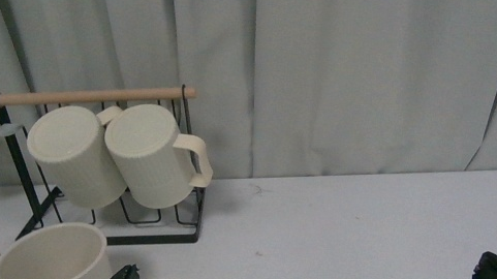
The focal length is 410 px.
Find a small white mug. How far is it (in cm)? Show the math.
Position in the image: (66, 138)
Edge pixels: (50, 112), (113, 200)
Apparent size = √((113 - 50)² + (200 - 112)²) = 108 px
Actual size ≈ 11.7 cm
Depth = focal length × actual size / apparent size = 410 × 11.7 / 108 = 44.4 cm
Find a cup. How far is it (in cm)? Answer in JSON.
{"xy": [57, 266], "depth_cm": 41.5}
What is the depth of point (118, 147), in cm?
41.0
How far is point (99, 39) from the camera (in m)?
0.500
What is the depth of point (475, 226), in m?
0.521
